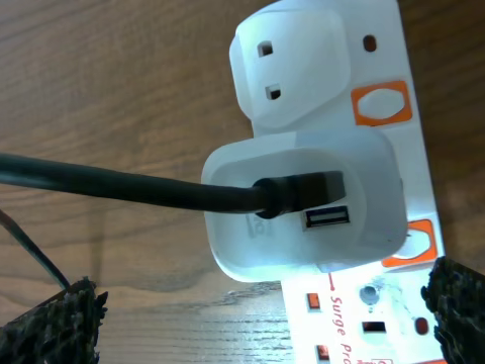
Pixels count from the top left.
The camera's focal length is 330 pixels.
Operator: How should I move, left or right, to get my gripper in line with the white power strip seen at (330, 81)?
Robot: Right, that's it.
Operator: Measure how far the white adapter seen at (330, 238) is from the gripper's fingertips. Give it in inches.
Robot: The fingertips are 1.2in from the white adapter seen at (330, 238).
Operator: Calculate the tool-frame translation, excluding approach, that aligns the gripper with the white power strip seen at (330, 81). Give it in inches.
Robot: Aligning the claw with the white power strip seen at (330, 81) in the gripper frame takes 1.2in to the right and 2.1in up.
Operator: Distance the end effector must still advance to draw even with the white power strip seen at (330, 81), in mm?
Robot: Estimated 59mm.
